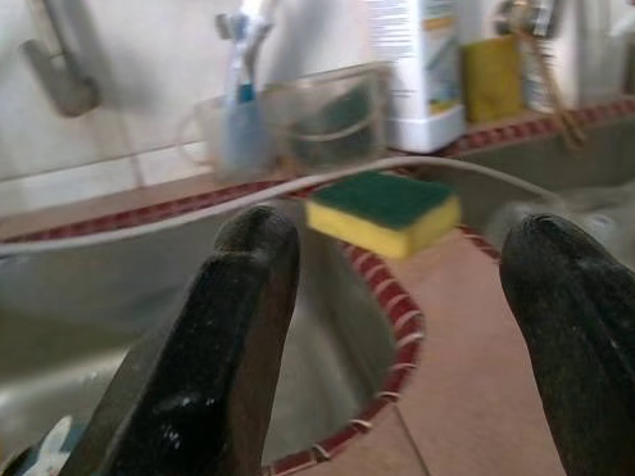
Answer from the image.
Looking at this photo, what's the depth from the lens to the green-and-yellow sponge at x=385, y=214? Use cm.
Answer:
About 36.0cm
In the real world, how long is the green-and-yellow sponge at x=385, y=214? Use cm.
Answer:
About 11.1cm
